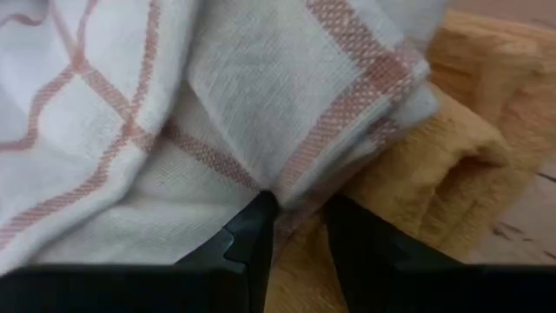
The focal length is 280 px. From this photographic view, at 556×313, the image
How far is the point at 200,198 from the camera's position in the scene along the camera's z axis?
0.373 feet

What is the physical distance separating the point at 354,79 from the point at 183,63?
5.7 centimetres

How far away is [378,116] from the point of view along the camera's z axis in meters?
0.075

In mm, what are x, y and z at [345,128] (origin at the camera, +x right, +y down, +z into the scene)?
(19, -8, 77)

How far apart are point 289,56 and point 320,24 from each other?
0.039 ft

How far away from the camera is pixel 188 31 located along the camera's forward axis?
0.090 m

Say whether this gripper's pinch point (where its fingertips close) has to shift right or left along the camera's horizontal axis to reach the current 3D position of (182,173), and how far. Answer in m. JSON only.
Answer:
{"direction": "left", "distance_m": 0.049}

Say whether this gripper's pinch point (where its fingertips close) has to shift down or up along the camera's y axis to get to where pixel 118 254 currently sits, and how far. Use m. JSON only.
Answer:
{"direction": "down", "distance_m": 0.024}

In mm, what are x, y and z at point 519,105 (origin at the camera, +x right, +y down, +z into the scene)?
(81, -17, 93)

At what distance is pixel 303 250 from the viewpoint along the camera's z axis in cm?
10.9

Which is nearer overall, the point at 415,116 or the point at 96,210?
the point at 415,116

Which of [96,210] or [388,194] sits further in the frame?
[96,210]

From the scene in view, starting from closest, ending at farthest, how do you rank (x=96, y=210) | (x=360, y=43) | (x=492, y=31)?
(x=360, y=43) → (x=492, y=31) → (x=96, y=210)

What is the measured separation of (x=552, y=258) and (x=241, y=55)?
116 mm

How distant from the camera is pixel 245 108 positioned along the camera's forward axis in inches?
3.57

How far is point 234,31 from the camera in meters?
0.086

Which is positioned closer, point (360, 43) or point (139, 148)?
point (360, 43)

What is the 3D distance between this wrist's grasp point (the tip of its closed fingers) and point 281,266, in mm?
26

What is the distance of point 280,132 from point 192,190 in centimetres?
4.8

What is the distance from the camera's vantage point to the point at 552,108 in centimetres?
8.8

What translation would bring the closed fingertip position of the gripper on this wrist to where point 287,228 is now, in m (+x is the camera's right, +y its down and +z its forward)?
(-0.007, 0.007, -0.007)

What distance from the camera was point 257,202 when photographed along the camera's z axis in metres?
0.090

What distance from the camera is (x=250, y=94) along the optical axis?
0.089 m

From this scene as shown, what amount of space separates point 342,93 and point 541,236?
0.261 ft

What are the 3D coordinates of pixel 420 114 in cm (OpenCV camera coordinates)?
(4.0, -1.2, 7.8)

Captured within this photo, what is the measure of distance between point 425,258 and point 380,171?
4.0 cm

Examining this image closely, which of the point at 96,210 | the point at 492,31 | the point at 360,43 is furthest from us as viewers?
the point at 96,210
